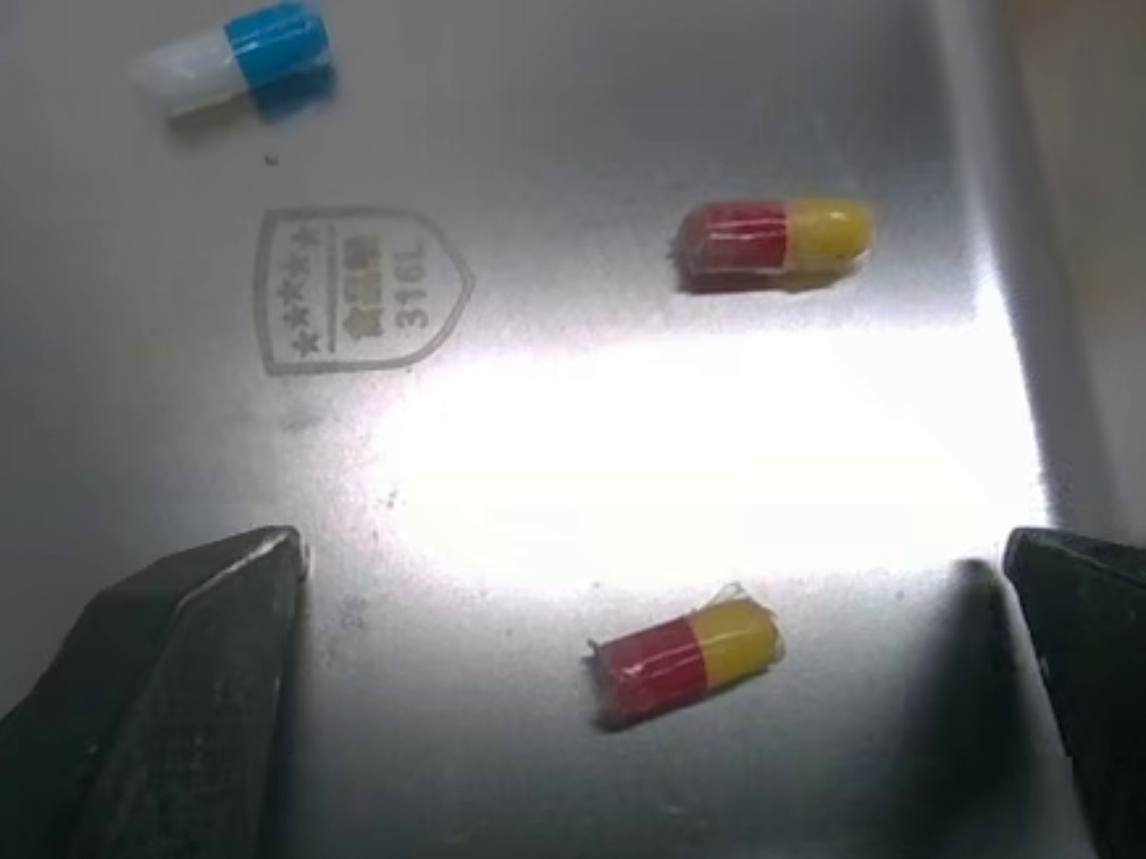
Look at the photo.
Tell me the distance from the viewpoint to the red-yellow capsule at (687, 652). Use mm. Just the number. 98
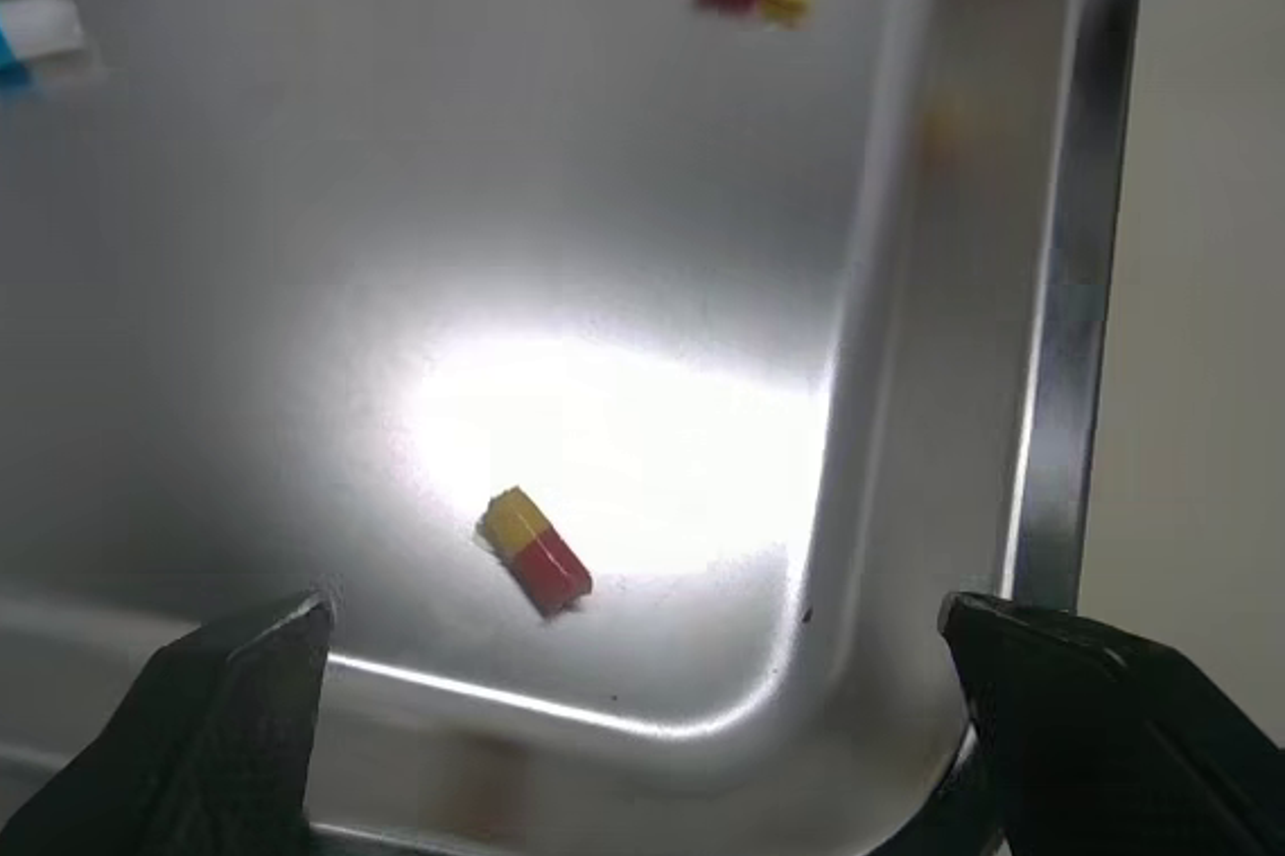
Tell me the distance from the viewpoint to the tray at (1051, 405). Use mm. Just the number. 115
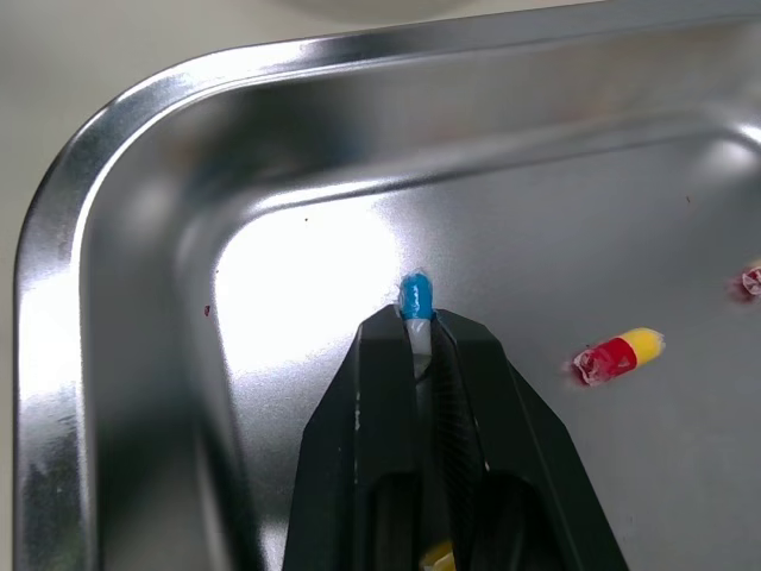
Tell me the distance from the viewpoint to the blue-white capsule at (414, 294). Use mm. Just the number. 103
